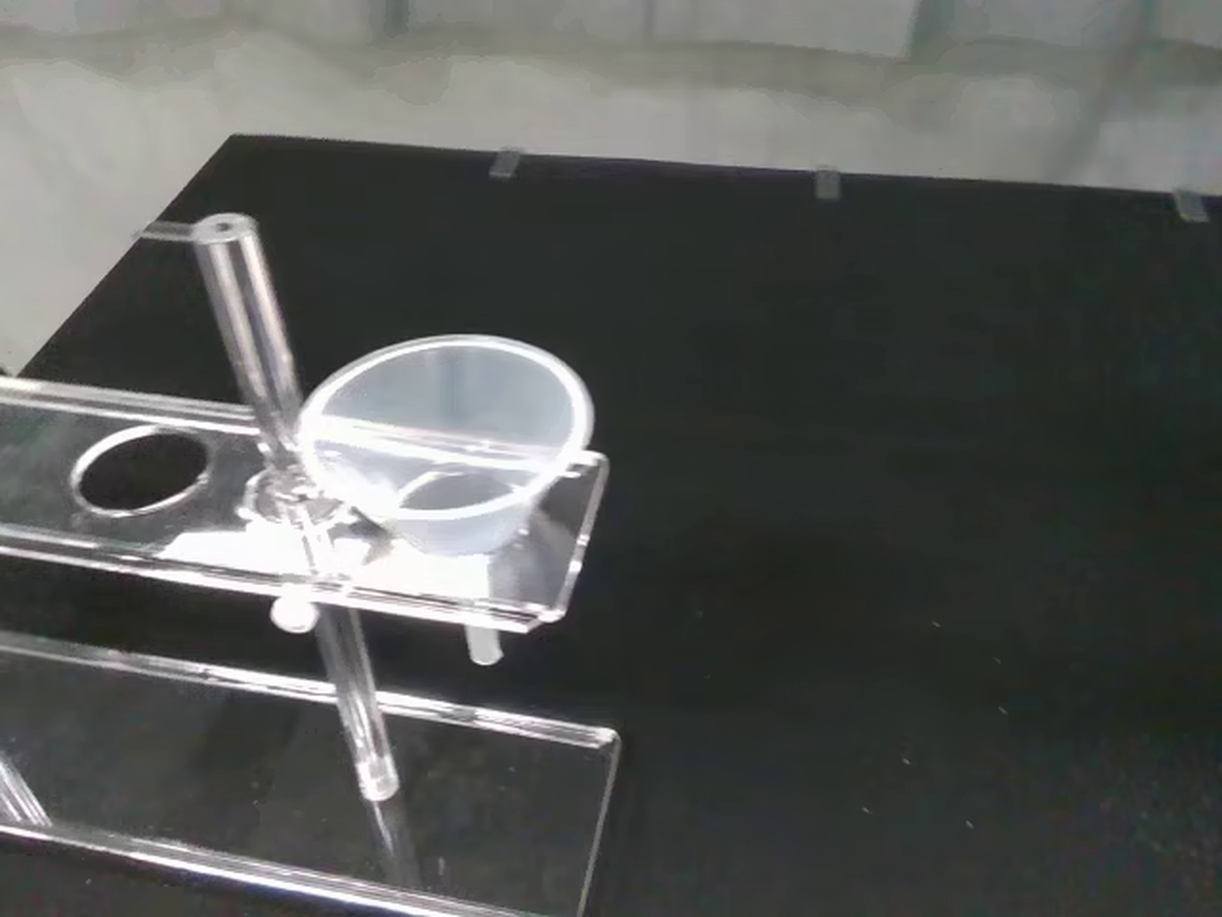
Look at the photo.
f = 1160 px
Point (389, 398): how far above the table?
210 mm.
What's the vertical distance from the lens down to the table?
447 mm.
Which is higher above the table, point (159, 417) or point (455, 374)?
Point (455, 374).
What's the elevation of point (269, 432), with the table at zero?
208 mm.
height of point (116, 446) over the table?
176 mm.
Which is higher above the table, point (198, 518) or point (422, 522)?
Point (422, 522).
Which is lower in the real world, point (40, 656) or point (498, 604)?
Point (40, 656).
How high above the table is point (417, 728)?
0 mm.
